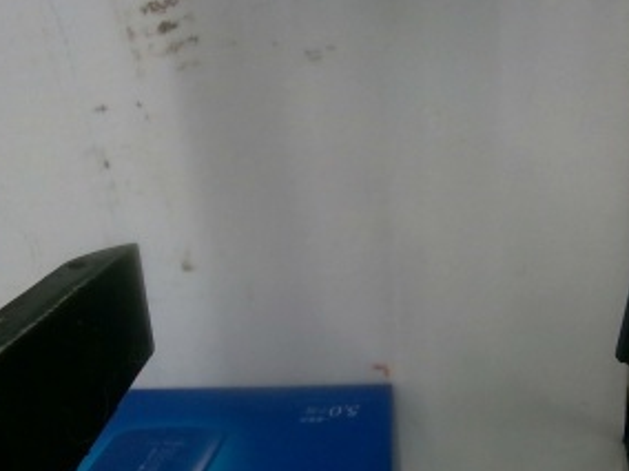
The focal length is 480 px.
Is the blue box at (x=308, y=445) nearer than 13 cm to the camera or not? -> No.
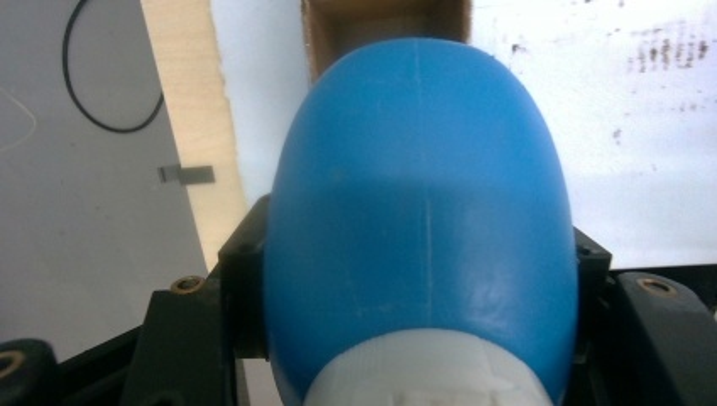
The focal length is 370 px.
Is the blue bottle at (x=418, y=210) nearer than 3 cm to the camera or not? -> No.
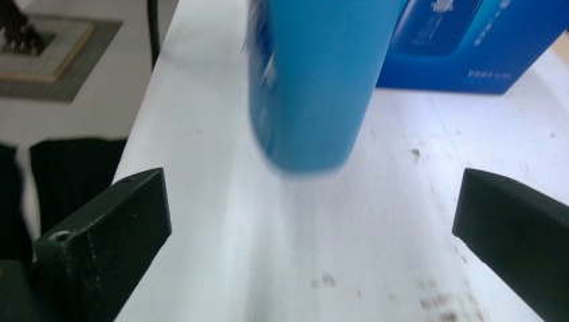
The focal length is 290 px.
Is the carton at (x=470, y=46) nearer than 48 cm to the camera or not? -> Yes.
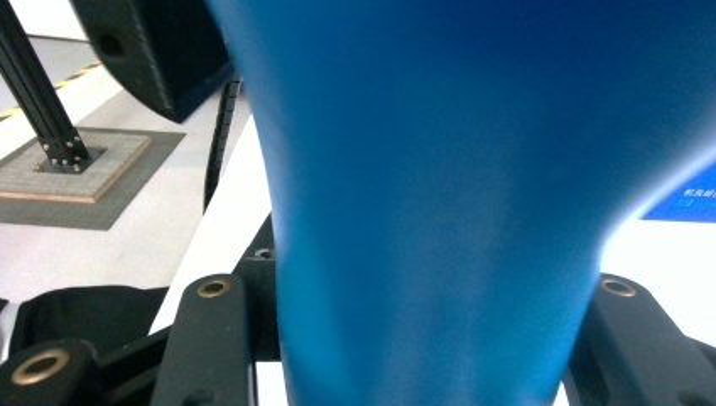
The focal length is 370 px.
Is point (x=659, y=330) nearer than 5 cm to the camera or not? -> No.
